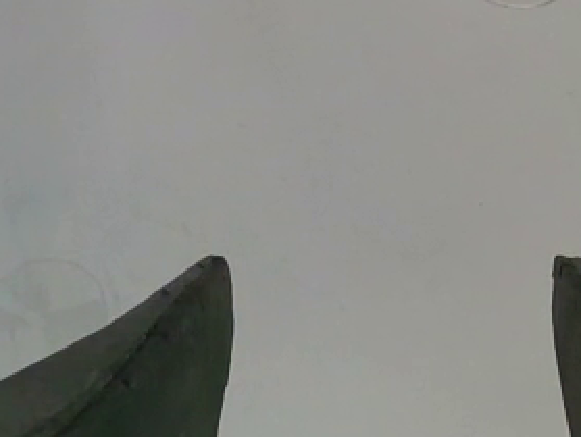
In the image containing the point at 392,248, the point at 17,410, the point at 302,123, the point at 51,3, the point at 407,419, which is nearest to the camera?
the point at 17,410

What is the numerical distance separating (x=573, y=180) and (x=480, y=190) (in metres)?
0.05

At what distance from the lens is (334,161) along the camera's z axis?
1.353ft

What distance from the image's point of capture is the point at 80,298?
400 mm

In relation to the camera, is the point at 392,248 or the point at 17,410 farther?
the point at 392,248

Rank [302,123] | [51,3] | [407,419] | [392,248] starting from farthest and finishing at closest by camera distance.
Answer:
[51,3] → [302,123] → [392,248] → [407,419]

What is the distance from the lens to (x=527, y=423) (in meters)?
0.36

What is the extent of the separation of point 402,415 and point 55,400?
29.7cm

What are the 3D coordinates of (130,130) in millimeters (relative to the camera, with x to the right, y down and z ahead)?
(-81, -46, 429)

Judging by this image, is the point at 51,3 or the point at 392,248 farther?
the point at 51,3

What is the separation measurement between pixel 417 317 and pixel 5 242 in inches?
7.96

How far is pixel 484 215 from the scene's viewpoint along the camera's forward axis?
394 mm

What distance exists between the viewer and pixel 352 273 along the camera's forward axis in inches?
15.40

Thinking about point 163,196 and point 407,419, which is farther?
point 163,196

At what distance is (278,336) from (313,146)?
98 millimetres

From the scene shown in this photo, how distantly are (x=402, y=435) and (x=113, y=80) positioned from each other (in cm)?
23.5

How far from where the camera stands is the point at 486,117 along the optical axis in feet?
1.35

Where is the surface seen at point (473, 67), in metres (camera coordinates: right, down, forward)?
(0.098, -0.081, 0.423)

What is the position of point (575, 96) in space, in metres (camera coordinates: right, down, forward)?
(0.151, -0.064, 0.412)

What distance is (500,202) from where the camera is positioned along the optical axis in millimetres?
396

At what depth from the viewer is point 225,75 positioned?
435 millimetres

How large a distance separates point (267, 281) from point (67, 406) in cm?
30.8

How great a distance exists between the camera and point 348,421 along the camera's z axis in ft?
1.21
